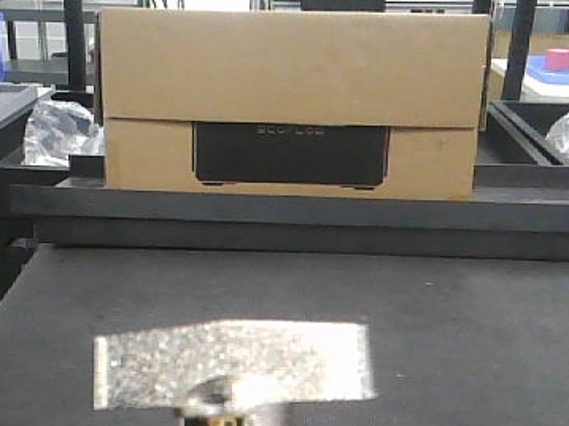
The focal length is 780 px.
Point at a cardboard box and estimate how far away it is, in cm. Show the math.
Pixel: (285, 104)
Edges: (102, 100), (479, 107)
Apparent size = sqrt((479 - 102)^2 + (107 - 100)^2) = 377 px
Actual size: about 44.7 cm
Distance = focal length * actual size / apparent size = 780 * 44.7 / 377 = 92.5 cm
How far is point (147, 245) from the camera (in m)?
0.987
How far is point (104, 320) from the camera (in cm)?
83.1
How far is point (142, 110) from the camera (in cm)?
94.2
